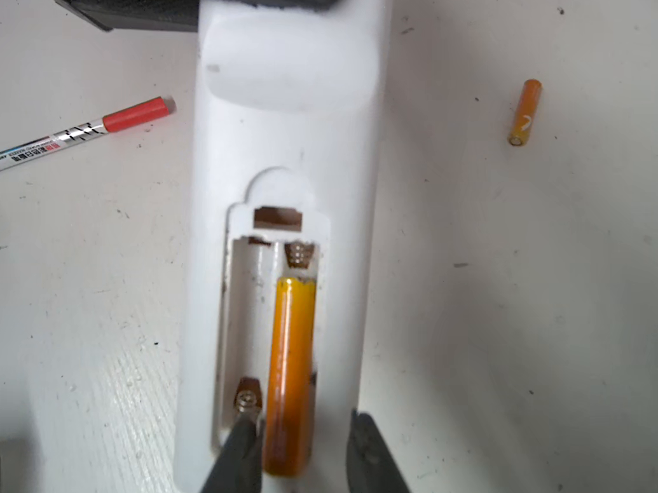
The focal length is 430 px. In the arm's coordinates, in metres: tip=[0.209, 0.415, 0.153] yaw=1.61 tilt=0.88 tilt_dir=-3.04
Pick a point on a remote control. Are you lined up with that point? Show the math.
Remote control: pixel (290, 81)
Going straight down, the gripper lands at: (301, 431)
Gap right in the image ≈ -0.001 m
Gap up in the image ≈ 0.072 m
Image right, in the arm's axes = (cos(yaw), sin(yaw)) = (cos(1.61), sin(1.61)) = (-0.039, 0.999)
Image up, in the arm's axes = (-sin(yaw), cos(yaw)) = (-0.999, -0.039)
Move = gap right × image right + gap up × image up = -0.001 × (-0.039, 0.999) + 0.072 × (-0.999, -0.039) = (-0.072, -0.004) m
New position = tip + move = (0.209, 0.415) + (-0.072, -0.004) = (0.137, 0.411) m
Length of the move = √((-0.072)² + (-0.004)²) = 0.072 m
Lined up (within 0.02 m)? 0.072 ≥ 0.02, so no
